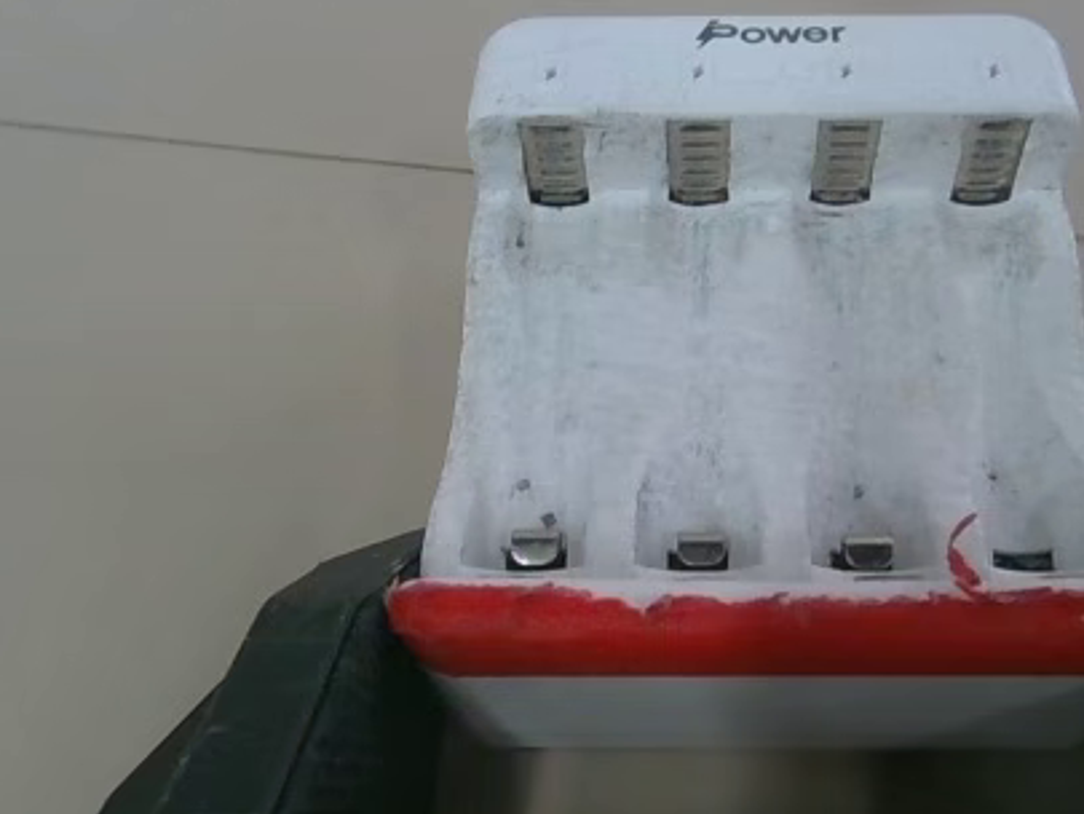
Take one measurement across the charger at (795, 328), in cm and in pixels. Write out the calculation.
Actual size ~ 6.6 cm
Edges: (793, 18), (798, 744)
Size in pixels = sqrt((798 - 793)**2 + (744 - 18)**2) = 726 px
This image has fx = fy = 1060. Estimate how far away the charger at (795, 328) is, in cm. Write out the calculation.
Depth = focal length * actual size / size in pixels = 1060 * 6.6 / 726 = 9.6 cm
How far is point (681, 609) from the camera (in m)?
0.074
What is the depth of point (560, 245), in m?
0.097
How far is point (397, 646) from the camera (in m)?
0.079
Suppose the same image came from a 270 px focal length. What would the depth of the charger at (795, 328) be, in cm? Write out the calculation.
Depth = focal length * actual size / size in pixels = 270 * 6.6 / 726 = 2.5 cm
